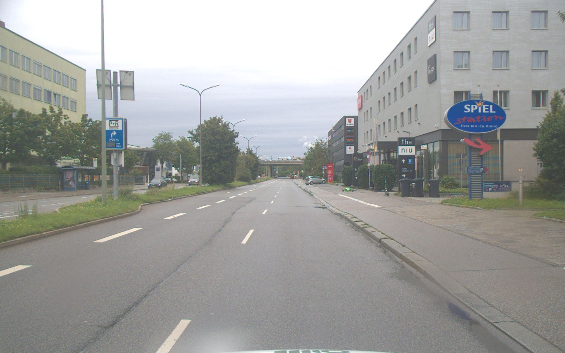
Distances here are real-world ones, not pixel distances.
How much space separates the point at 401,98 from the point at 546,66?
15.8 metres

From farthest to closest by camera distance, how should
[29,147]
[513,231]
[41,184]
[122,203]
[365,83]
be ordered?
[365,83], [41,184], [29,147], [122,203], [513,231]

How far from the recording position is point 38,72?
223 ft

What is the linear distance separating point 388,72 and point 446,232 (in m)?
50.1

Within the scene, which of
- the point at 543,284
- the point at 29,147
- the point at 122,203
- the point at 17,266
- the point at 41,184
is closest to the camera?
the point at 543,284

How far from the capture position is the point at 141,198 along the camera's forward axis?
83.6 feet

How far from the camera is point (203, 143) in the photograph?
56.6 m

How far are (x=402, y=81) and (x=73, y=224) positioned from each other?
44.6m

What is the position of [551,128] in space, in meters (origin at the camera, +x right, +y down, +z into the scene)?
(12.02, -1.95, 21.60)

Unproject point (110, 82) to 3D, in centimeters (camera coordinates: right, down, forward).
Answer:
(-875, -432, 2356)

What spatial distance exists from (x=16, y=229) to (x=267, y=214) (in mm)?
10204

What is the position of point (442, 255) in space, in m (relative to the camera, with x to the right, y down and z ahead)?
(2.83, 1.43, 8.64)

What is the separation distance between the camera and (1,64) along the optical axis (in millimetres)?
58048

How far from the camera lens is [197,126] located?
191ft

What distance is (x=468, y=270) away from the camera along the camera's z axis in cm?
723

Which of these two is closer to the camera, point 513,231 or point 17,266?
point 17,266

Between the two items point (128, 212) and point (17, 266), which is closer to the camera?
point (17, 266)

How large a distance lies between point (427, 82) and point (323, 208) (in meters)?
23.6

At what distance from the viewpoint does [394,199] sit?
86.6 ft

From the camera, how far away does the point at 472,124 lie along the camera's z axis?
2120 centimetres

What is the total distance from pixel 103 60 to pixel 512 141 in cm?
3267

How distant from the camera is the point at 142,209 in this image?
69.2 feet

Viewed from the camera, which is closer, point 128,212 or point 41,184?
point 128,212
